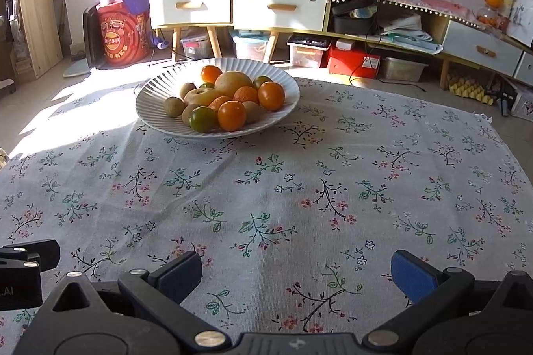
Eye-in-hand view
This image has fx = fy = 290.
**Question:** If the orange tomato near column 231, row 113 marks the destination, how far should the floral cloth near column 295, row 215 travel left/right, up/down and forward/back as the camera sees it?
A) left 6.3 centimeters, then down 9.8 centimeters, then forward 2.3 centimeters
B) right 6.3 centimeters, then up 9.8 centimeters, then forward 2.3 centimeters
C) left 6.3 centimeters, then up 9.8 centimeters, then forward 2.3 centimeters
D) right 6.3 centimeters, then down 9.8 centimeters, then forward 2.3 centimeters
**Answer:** C)

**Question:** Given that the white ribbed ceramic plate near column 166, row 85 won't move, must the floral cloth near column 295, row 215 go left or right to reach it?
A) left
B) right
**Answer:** A)

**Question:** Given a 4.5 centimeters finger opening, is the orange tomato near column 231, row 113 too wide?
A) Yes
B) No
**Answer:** B)

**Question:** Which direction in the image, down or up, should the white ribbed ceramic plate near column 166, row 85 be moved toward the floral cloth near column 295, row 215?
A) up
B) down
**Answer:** B)

